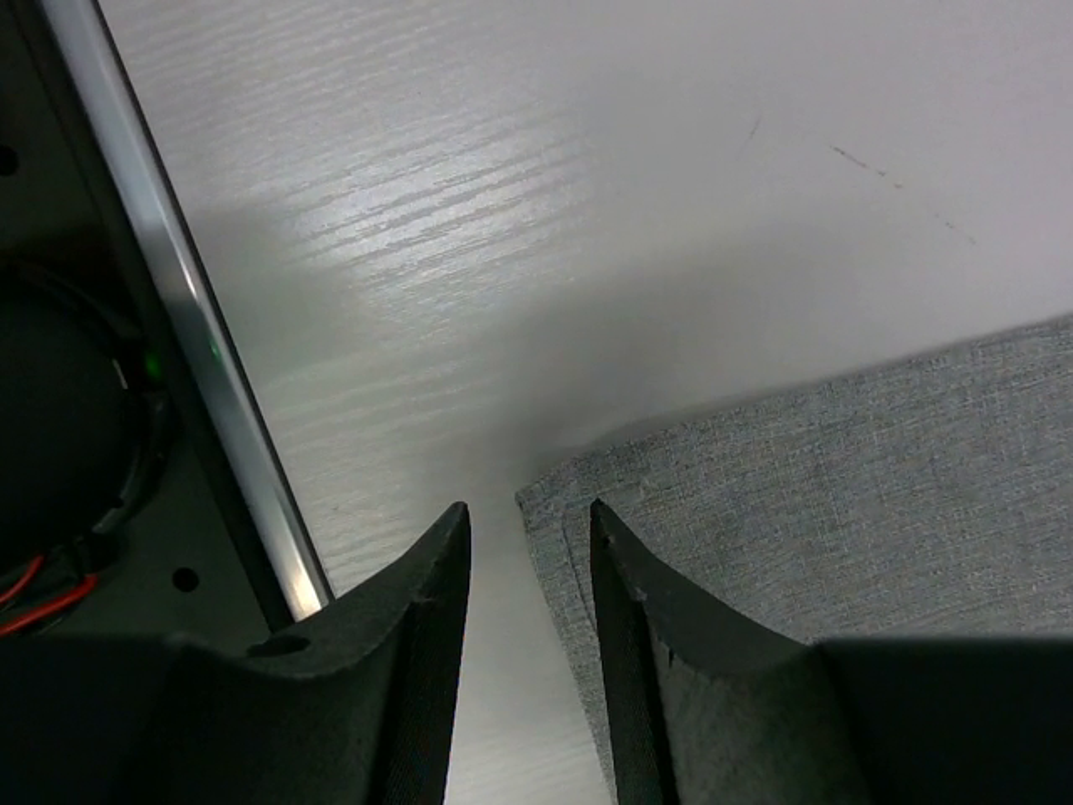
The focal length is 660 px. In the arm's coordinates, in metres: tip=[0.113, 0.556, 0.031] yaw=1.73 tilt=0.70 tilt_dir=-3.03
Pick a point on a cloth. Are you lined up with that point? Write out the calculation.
Cloth: at (892, 498)
Going straight down, the gripper lands at: (522, 472)
Gap right in the image ≈ 0.096 m
Gap up in the image ≈ -0.007 m
Image right, in the arm's axes = (cos(yaw), sin(yaw)) = (cos(1.73), sin(1.73)) = (-0.159, 0.987)
Image up, in the arm's axes = (-sin(yaw), cos(yaw)) = (-0.987, -0.159)
Move = gap right × image right + gap up × image up = 0.096 × (-0.159, 0.987) + (-0.007) × (-0.987, -0.159) = (-0.008, 0.096) m
New position = tip + move = (0.113, 0.556) + (-0.008, 0.096) = (0.105, 0.652) m
Distance to move = √((-0.008)² + 0.096²) = 0.096 m
Lined up (within 0.02 m)? 0.096 ≥ 0.02, so no
